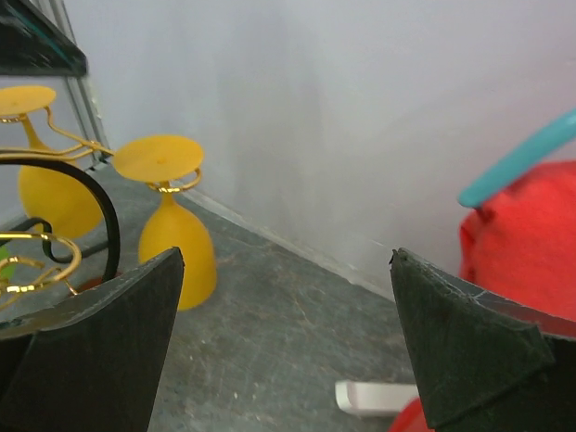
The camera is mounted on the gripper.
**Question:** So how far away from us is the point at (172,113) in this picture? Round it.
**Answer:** around 57cm

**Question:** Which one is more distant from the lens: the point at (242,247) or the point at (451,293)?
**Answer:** the point at (242,247)

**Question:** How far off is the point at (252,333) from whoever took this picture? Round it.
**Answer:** around 47cm

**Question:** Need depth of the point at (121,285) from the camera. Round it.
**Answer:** around 10cm

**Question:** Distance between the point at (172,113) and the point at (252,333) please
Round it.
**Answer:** around 35cm

